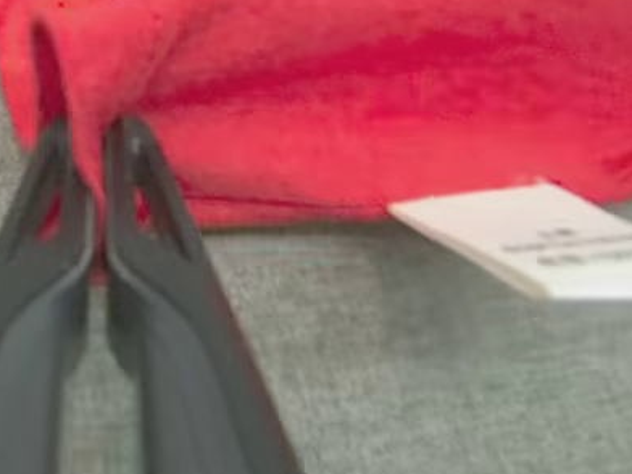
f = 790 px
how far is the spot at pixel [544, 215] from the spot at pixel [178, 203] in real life 0.059m.
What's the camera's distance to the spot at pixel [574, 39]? 0.149m.
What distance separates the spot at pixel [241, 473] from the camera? 0.065m.
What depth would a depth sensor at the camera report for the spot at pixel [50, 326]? 0.071m.
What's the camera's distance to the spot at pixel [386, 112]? 0.134m.
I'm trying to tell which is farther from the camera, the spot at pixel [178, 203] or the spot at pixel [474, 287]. The spot at pixel [474, 287].
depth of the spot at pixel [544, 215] 0.125m.
